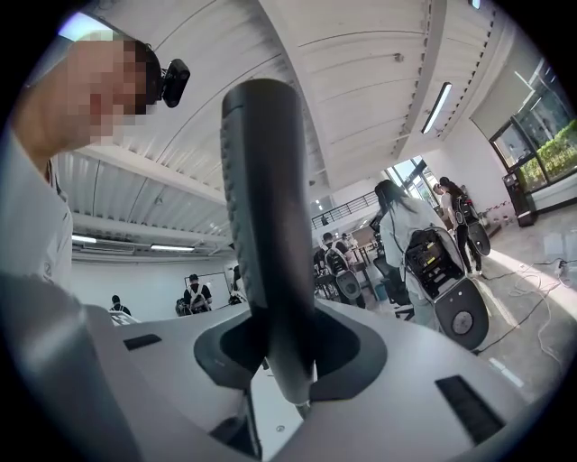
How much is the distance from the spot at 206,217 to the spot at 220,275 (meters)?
1.64m
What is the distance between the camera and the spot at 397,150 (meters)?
2.52m
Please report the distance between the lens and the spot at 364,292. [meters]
2.92m
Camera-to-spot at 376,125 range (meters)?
1.84m
